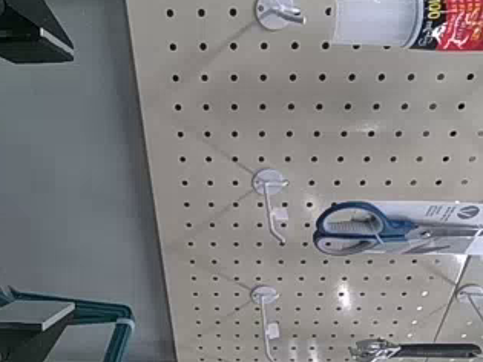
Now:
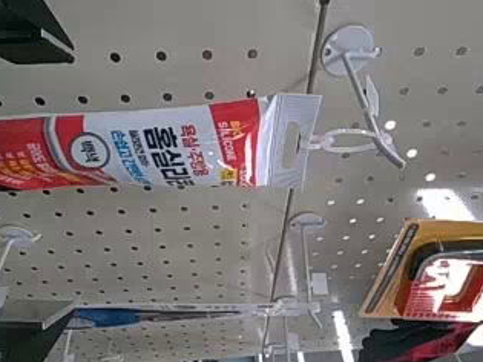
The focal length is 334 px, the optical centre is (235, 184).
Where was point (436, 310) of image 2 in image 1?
out of view
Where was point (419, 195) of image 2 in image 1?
out of view
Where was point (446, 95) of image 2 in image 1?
out of view
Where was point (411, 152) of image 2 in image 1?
out of view
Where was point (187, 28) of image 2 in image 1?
out of view
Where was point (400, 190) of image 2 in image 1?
out of view
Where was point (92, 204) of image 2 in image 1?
[347, 149]
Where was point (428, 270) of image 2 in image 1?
out of view
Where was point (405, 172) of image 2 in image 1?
out of view
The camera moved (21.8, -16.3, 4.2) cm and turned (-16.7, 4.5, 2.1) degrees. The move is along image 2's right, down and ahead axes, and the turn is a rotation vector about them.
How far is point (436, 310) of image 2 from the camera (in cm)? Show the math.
Match in image 1: out of view, so can't triangulate
Depth ≈ 28.8 cm
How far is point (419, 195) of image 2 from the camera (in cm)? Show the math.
Match in image 1: out of view, so can't triangulate
Depth ≈ 32.0 cm
